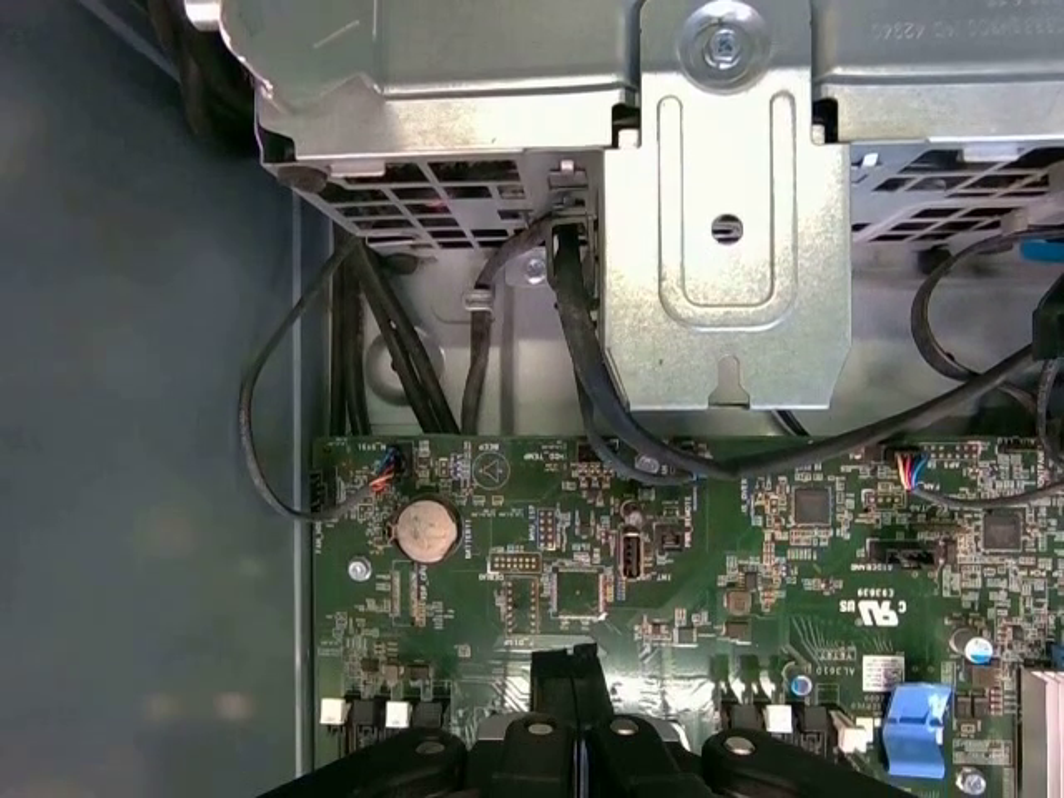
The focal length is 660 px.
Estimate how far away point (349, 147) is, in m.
0.137
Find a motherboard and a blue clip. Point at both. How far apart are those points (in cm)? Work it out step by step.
Motherboard: pixel (788, 605), depth ≈ 20.8 cm
Blue clip: pixel (915, 722), depth ≈ 20.2 cm
Offset in the image plane ≈ 5.1 cm
Depth offset = 20.8 - 20.2 = 0.6 cm
Straight-line distance = sqrt(offset in the image plane^2 + depth offset^2) = sqrt(5.1^2 + 0.6^2) = 5.1 cm
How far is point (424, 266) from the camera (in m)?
0.235
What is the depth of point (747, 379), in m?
0.129
